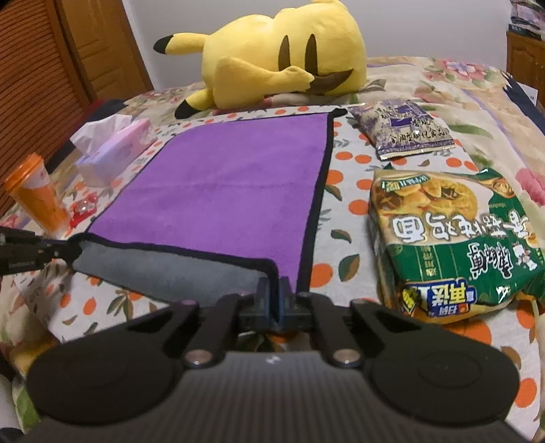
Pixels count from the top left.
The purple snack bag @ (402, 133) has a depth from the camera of 272 mm.
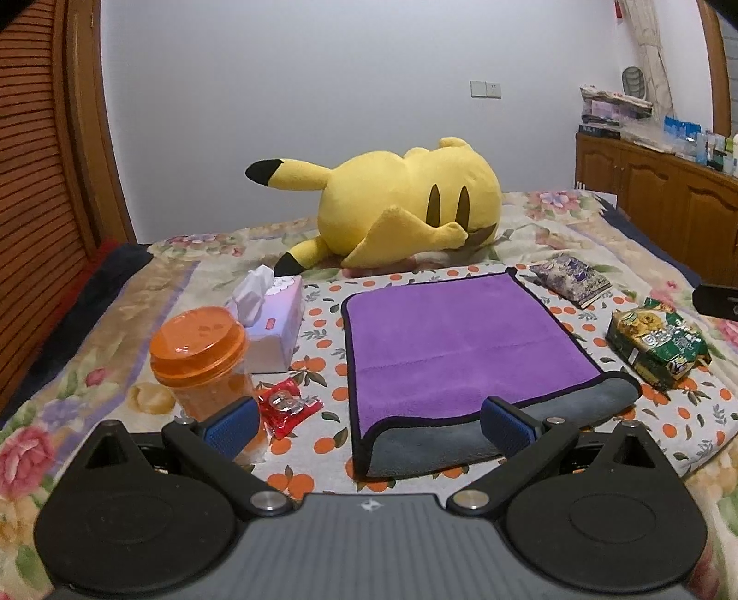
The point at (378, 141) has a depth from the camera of 1569 mm.
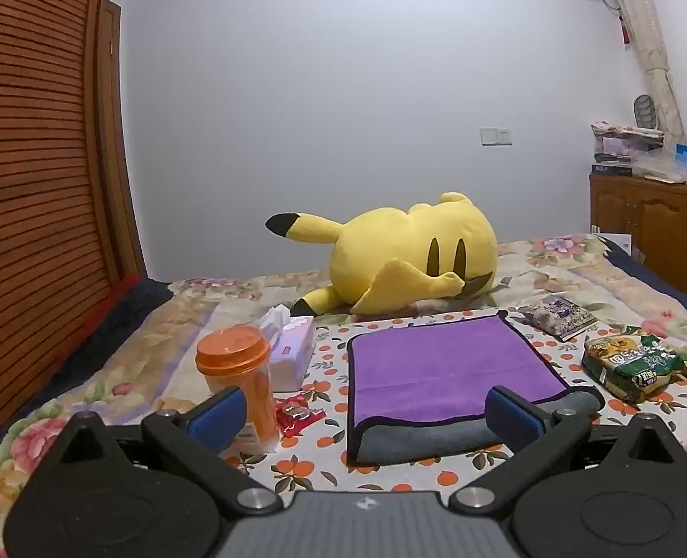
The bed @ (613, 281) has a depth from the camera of 820 mm.
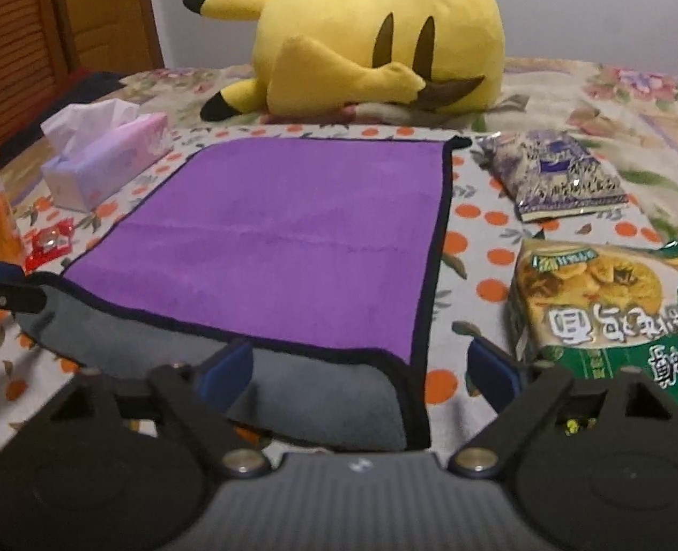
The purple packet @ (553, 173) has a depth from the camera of 300 mm.
